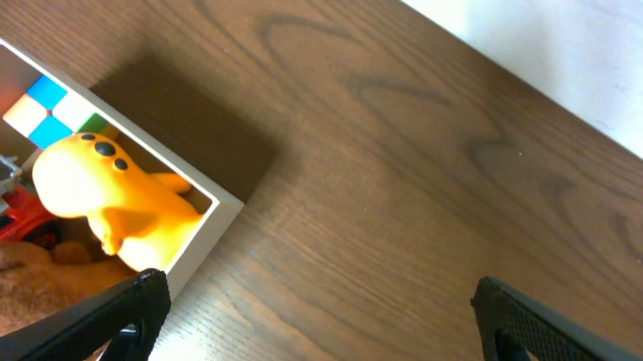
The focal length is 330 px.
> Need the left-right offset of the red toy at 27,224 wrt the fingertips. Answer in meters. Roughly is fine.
0.23 meters left
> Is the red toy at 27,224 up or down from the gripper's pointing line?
down
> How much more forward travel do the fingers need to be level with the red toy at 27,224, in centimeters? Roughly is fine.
14 centimeters
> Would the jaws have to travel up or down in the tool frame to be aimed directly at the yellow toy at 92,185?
down
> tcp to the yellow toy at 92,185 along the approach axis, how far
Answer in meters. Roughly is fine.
0.13 meters
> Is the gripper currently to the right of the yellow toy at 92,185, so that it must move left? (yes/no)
yes
